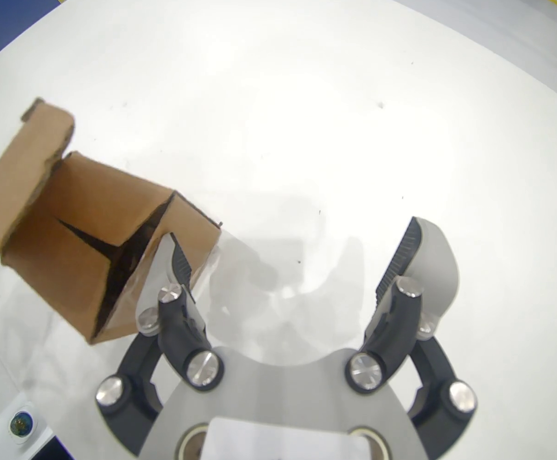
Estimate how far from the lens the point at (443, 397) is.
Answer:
6.2 cm.
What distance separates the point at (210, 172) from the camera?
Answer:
20.8 cm.
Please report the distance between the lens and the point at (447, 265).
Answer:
7.4 cm.
